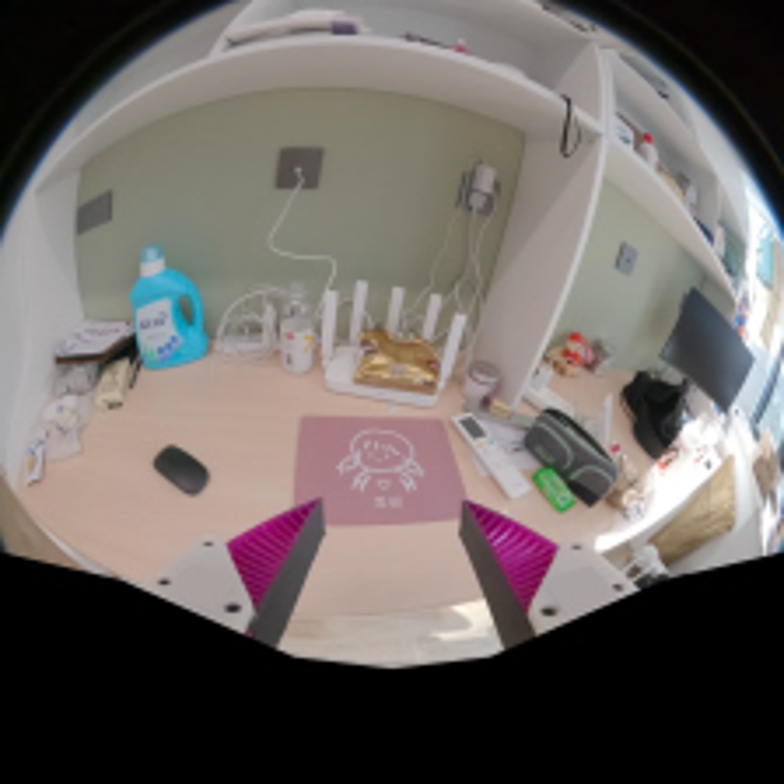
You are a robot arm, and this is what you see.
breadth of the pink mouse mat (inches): 10.1
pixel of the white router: 386,393
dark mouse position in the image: 180,467
